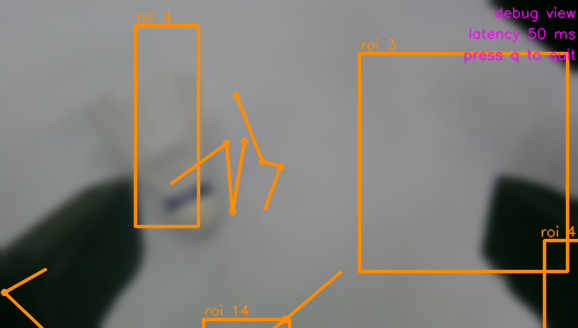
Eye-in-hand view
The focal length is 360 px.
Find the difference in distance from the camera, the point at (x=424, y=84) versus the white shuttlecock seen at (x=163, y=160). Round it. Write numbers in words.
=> six inches
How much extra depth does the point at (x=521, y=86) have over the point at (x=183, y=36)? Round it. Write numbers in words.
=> four inches
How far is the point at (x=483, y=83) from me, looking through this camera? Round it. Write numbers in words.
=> fourteen inches
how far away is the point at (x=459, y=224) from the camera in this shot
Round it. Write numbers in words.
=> ten inches
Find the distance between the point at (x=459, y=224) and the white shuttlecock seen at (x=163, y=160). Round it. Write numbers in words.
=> eight inches
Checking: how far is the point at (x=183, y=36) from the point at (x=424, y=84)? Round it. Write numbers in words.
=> eight inches
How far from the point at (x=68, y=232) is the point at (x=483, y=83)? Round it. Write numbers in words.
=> fifteen inches
